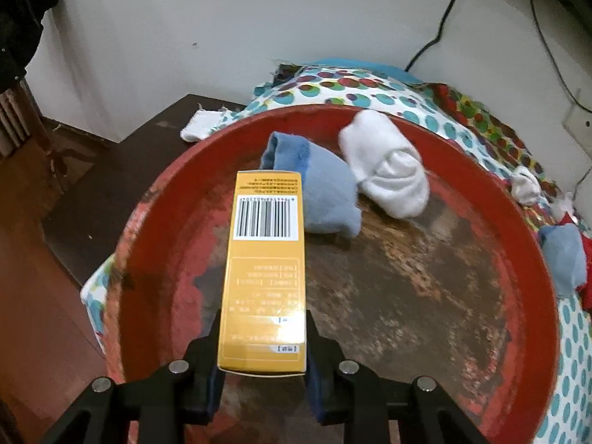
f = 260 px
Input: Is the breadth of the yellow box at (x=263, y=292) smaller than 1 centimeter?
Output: No
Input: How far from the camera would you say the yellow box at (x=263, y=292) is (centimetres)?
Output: 9.0 centimeters.
